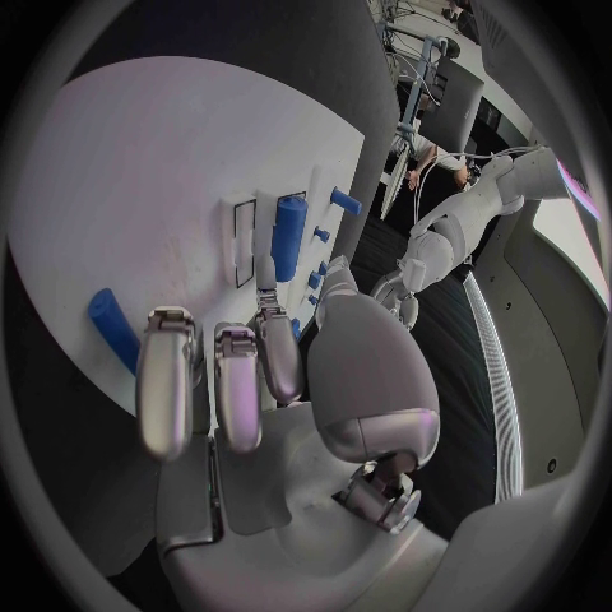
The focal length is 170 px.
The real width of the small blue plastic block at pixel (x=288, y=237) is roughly 2.2 centimeters.
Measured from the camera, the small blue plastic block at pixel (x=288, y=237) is 12.6 centimeters away.
